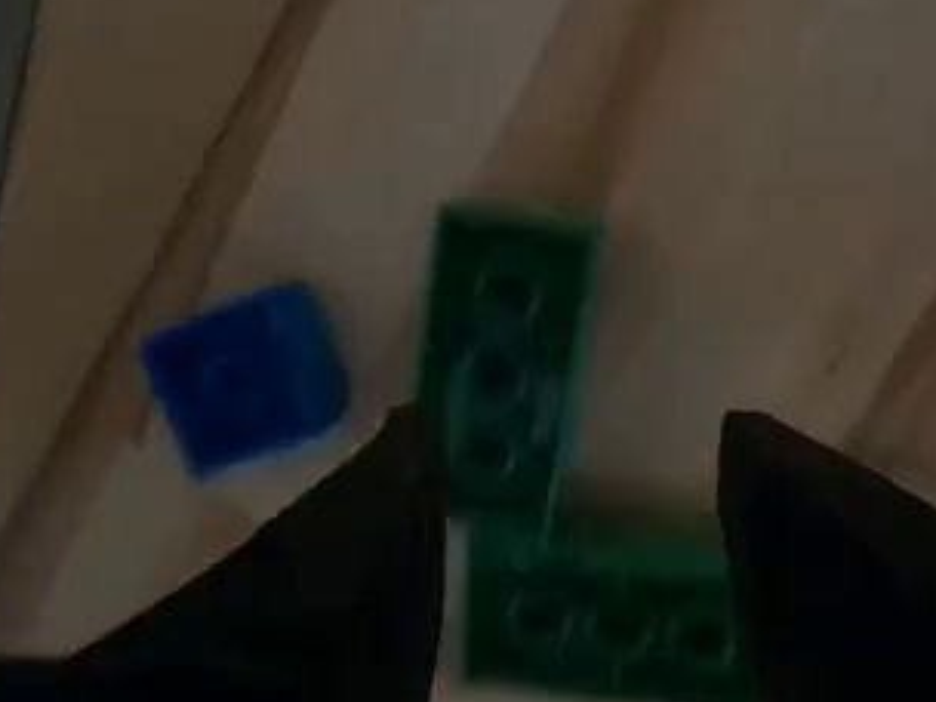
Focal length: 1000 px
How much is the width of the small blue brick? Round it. About 4 centimeters
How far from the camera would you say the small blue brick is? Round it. About 20 centimeters
